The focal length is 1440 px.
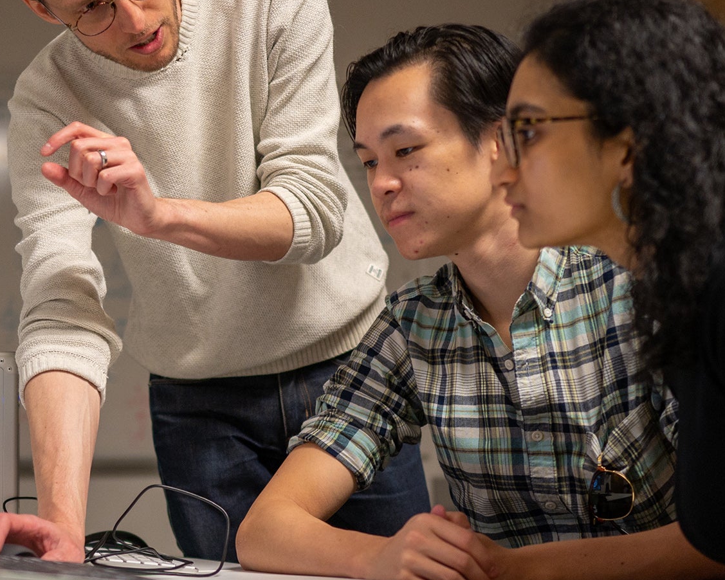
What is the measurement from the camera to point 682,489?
1.05 meters

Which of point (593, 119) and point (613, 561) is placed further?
point (613, 561)

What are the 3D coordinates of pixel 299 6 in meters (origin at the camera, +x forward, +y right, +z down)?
(1.89, -0.08, -0.37)

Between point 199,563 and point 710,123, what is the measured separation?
770 mm

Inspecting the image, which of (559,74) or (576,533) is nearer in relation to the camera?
(559,74)

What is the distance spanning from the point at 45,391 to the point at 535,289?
58cm

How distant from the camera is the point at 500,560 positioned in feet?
4.20

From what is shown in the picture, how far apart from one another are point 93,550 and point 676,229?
0.83 metres

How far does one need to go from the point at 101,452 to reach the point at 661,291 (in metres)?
3.58

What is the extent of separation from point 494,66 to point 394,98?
12 cm

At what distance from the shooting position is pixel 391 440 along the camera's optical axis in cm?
161

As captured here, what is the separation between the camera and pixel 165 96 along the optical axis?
1874 mm

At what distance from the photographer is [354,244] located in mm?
1981

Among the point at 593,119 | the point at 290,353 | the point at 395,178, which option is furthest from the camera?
the point at 290,353

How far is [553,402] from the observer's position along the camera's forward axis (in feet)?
4.70

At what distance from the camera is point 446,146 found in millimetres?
1581

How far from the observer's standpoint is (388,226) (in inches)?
63.8

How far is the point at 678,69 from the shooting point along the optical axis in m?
1.06

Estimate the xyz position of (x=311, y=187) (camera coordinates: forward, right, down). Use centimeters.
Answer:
(174, -6, -12)

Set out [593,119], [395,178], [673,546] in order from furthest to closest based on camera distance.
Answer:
[395,178] → [673,546] → [593,119]

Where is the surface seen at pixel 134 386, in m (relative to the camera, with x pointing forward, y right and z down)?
(4.45, -0.70, 0.30)

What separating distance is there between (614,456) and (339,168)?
598 mm
